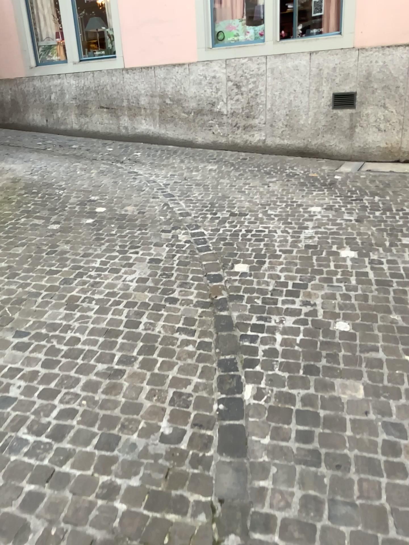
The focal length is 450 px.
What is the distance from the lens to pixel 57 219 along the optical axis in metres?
4.19

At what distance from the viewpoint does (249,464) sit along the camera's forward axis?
5.66 ft

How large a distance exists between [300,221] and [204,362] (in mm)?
2065

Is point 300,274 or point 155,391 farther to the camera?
point 300,274

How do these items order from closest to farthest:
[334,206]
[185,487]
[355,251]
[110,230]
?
[185,487] → [355,251] → [110,230] → [334,206]

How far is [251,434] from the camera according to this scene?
6.08 ft

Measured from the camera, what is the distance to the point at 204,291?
2922 millimetres

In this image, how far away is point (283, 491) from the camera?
1608mm

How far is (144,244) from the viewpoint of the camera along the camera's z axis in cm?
362

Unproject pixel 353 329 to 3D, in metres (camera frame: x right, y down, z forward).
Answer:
(0.82, 0.35, 2.46)

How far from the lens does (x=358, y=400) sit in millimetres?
1979

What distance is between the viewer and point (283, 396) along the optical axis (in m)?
2.04

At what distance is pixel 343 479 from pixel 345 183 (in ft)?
12.5

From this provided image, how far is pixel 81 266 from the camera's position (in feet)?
10.8

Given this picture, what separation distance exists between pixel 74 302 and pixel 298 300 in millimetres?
1395

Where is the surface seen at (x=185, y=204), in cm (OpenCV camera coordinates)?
(-18, -62, 448)

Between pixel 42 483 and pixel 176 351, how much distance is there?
2.99ft

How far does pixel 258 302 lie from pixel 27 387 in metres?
1.38

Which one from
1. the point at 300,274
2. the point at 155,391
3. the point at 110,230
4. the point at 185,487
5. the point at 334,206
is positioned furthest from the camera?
the point at 334,206

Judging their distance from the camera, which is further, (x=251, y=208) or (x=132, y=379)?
(x=251, y=208)

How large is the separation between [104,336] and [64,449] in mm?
777

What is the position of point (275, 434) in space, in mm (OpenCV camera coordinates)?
(291, 687, 1843)

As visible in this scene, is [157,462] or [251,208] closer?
[157,462]
